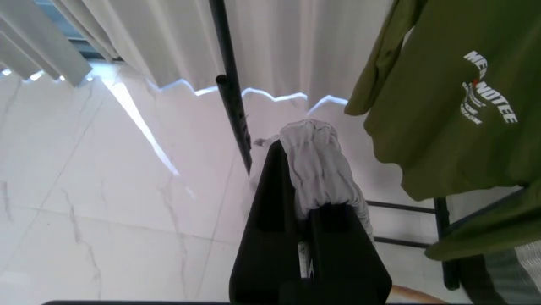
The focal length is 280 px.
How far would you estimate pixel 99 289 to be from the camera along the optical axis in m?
1.046

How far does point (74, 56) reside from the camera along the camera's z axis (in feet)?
4.824

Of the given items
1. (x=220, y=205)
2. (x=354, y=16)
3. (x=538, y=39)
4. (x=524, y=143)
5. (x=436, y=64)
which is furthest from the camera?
(x=220, y=205)

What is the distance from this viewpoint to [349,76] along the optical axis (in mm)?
1255

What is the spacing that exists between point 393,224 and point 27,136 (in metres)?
1.816

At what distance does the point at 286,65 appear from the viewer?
1.254 meters

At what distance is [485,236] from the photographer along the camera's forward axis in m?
0.559

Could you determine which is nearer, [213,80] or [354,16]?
[354,16]

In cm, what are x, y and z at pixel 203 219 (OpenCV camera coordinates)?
(-27.4, 27.2, 115.1)

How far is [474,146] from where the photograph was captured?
0.488m

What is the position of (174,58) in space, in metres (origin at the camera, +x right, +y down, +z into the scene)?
(-0.461, -0.470, 1.338)

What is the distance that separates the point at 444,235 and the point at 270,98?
0.971 meters

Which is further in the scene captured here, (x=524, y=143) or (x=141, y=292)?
(x=141, y=292)

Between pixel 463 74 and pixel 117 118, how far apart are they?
4.851 feet

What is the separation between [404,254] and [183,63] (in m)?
1.277

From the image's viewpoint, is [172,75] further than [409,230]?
Yes

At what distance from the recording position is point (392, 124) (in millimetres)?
655

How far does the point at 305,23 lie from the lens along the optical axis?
1056 millimetres

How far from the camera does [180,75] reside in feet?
4.842

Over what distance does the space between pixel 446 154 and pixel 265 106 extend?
97.5 centimetres

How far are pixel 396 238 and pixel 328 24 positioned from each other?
86.1cm

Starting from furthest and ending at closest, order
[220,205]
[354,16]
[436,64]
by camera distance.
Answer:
[220,205]
[354,16]
[436,64]

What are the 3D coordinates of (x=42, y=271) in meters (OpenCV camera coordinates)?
(-0.908, 0.471, 1.090)
